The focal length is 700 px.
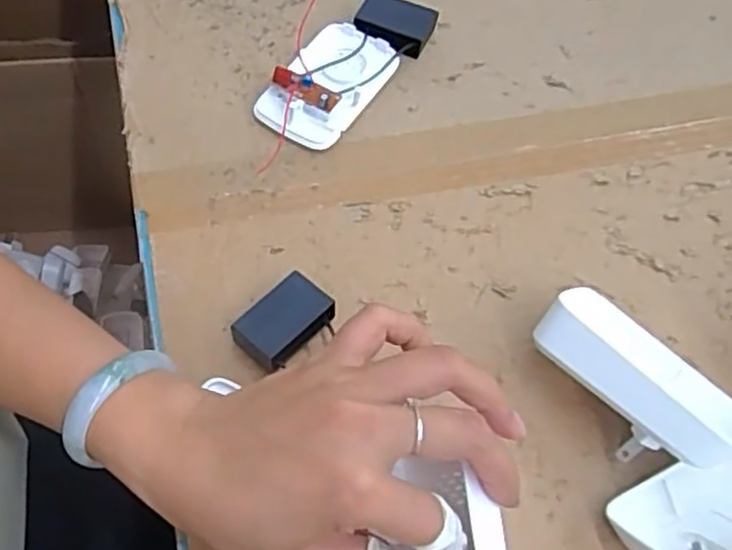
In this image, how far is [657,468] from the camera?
0.363 meters

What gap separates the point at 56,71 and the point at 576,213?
2.522 ft

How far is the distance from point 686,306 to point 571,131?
0.123 metres

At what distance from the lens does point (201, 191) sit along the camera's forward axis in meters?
0.407

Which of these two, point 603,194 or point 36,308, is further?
point 603,194

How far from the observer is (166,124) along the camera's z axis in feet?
1.392

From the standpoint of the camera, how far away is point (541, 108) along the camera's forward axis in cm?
47.3

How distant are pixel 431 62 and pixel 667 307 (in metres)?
0.203

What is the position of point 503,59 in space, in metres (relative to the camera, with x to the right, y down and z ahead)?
(0.083, -0.141, 0.484)

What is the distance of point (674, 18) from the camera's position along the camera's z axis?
20.44 inches

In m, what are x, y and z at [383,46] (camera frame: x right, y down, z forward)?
(0.007, -0.149, 0.464)

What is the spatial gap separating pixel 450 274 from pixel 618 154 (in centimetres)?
13.5

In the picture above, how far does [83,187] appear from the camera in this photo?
111.1 centimetres

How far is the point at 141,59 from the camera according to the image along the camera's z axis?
44.7 centimetres

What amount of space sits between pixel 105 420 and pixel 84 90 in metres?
0.804

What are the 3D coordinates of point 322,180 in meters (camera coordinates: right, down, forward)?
(-0.029, -0.057, 0.422)

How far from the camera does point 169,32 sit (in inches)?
18.11

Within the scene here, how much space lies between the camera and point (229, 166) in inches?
16.46

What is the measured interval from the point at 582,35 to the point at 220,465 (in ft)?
1.271
